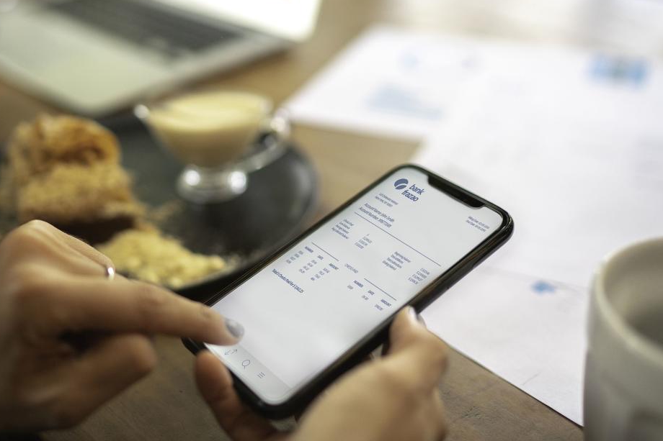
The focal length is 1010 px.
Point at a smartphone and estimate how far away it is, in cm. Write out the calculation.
Position in the image: (352, 285)
Opposite edges: (233, 373), (472, 194)
Apparent size = sqrt((472 - 233)^2 + (373 - 194)^2) = 299 px
True size ≈ 13.2 cm
Depth = focal length * true size / apparent size = 1010 * 13.2 / 299 = 44.6 cm
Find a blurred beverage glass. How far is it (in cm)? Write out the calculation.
Position in the image: (217, 140)
Opposite edges: (135, 114), (285, 146)
Apparent size = sqrt((285 - 135)^2 + (146 - 114)^2) = 153 px
True size ≈ 9.2 cm
Depth = focal length * true size / apparent size = 1010 * 9.2 / 153 = 60.7 cm
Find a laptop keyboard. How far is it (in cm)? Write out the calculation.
Position in the image: (145, 23)
Opposite edges: (50, 2), (236, 37)
Apparent size = sqrt((236 - 50)^2 + (37 - 2)^2) = 189 px
True size ≈ 15.7 cm
Depth = focal length * true size / apparent size = 1010 * 15.7 / 189 = 83.9 cm
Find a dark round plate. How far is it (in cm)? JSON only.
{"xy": [154, 188], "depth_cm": 61.6}
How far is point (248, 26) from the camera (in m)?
0.807
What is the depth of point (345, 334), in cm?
42.7
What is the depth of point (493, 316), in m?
0.503
